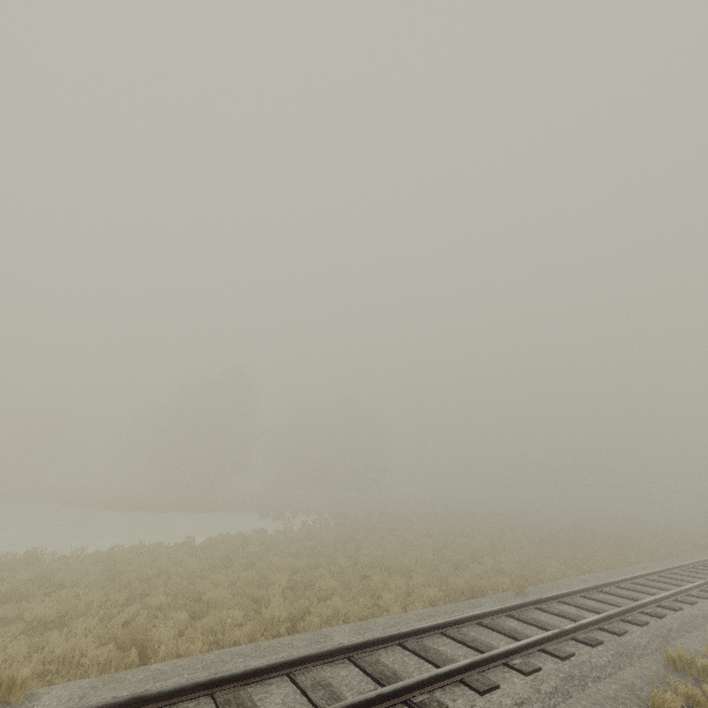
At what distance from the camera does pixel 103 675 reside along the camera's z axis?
20.1 ft

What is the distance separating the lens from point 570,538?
82.2 feet

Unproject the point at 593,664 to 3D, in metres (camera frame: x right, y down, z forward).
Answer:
(4.64, 6.02, 6.86)

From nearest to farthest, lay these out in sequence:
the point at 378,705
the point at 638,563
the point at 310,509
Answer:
the point at 378,705 → the point at 638,563 → the point at 310,509

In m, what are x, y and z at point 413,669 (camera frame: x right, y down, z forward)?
(1.05, 5.61, 6.29)

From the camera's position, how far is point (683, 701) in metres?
5.89

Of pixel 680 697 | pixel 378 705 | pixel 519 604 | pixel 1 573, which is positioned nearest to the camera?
pixel 378 705

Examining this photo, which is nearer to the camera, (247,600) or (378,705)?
(378,705)

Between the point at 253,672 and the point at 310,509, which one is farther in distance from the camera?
the point at 310,509

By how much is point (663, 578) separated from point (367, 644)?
14191 millimetres

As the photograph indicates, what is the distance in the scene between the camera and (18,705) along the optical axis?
5.14m

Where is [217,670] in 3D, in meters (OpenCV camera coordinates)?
(-2.32, 5.38, 6.00)

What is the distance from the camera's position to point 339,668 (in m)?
6.21

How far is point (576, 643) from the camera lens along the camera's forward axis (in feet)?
25.2

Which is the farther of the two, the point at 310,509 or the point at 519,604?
the point at 310,509

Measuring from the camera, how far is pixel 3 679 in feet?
17.4

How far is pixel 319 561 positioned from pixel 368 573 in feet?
9.02
